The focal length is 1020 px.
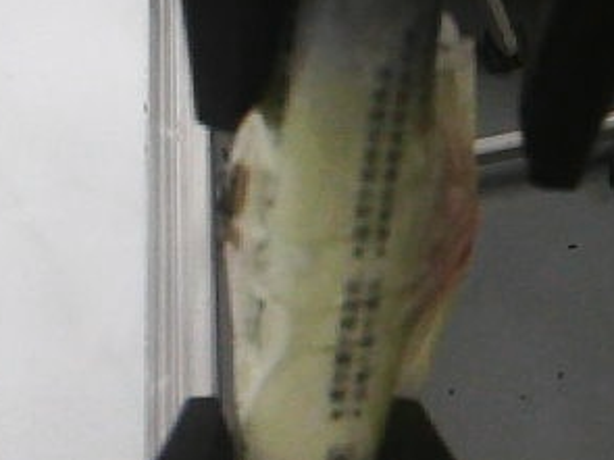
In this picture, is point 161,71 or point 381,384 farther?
point 161,71

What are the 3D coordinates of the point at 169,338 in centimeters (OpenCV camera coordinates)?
(-3.6, 2.8, 27.0)

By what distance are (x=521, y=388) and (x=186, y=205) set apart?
873 mm

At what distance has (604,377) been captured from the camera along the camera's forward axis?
42.62 inches

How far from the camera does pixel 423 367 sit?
114mm

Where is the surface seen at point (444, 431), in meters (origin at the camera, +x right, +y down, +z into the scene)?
(0.146, 0.214, 1.106)

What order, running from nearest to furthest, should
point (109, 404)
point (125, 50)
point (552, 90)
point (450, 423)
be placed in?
1. point (552, 90)
2. point (109, 404)
3. point (125, 50)
4. point (450, 423)

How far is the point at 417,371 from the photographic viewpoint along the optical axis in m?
0.113

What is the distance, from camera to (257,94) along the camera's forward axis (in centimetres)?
9.6

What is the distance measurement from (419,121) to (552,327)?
1060 mm

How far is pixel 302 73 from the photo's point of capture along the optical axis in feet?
0.304

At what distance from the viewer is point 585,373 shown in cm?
109.0

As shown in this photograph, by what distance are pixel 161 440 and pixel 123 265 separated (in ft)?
0.152

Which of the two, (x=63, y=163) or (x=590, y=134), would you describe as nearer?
(x=590, y=134)

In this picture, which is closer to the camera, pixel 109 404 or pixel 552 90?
pixel 552 90

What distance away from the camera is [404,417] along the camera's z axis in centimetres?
10.8

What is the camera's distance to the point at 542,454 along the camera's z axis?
3.507 feet

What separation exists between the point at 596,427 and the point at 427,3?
1.038 meters

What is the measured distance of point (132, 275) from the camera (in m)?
0.272

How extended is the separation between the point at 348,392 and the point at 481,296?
107.0 cm

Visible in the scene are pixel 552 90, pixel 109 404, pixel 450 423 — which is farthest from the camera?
pixel 450 423

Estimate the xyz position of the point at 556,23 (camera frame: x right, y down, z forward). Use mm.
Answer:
(21, -17, 84)

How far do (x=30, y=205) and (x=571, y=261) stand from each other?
3.125ft
